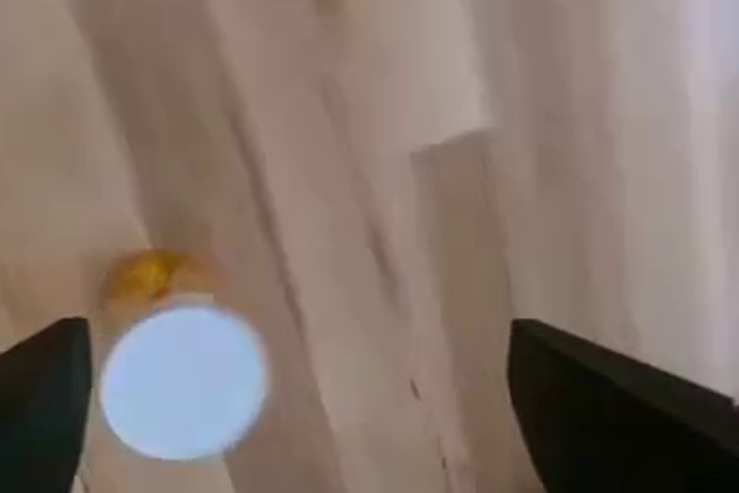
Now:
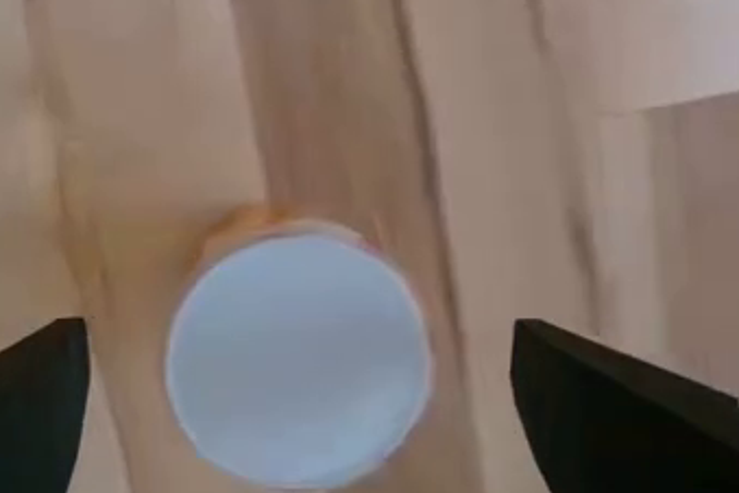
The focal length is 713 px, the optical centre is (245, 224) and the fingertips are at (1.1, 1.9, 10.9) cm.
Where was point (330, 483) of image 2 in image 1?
[222, 453]
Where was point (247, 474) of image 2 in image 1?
[164, 456]
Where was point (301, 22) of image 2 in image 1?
[162, 120]
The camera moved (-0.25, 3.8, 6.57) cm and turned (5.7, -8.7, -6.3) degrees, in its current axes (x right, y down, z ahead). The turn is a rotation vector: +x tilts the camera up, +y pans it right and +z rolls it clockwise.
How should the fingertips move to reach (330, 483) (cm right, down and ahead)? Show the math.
Match in image 1: (222, 453)
Lens distortion: small
With the camera's turn undone = (222, 453) rotated by (-5.7, 8.7, 6.3) degrees = (302, 537)
Shift in y = 537 - 483 = 54 px
Pixels from centre = 537 - 224 = 313 px
Depth = (focal length × move down - pixels from centre × move ahead) / shift = (713 × 3.8 - 313 × 6.57) / 54 = (2709.4 - 2056.41) / 54 = 652.99 / 54 = 12.1 cm
Right of the camera = (x - centre x) × depth / focal length = (330 - 245) × 12.1 / 713 = 1.4 cm
Down from the camera = (y - centre y) × depth / focal length = (483 - 224) × 12.1 / 713 = 4.4 cm
From the fingertips = (right, down, depth) - fingertips = (1.4, 4.4, 12.1) - (1.1, 1.9, 10.9) = (0.3, 2.5, 1.2) cm
Is that point where the fingertips would close? no
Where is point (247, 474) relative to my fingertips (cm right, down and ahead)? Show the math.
Match in image 1: (164, 456)
Lens distortion: small
With the camera's turn undone = (164, 456) rotated by (-5.7, 8.7, 6.3) degrees = (242, 530)
Shift in y = 530 - 474 = 56 px
Pixels from centre = 530 - 224 = 306 px
Depth = (focal length × move down - pixels from centre × move ahead) / shift = (713 × 3.8 - 306 × 6.57) / 56 = (2709.4 - 2010.42) / 56 = 698.98 / 56 = 12.5 cm
Right of the camera = (x - centre x) × depth / focal length = (247 - 245) × 12.5 / 713 = 0.0 cm
Down from the camera = (y - centre y) × depth / focal length = (474 - 224) × 12.5 / 713 = 4.4 cm
From the fingertips = (right, down, depth) - fingertips = (0.0, 4.4, 12.5) - (1.1, 1.9, 10.9) = (-1.1, 2.5, 1.6) cm
Is that point where the fingertips would close? no
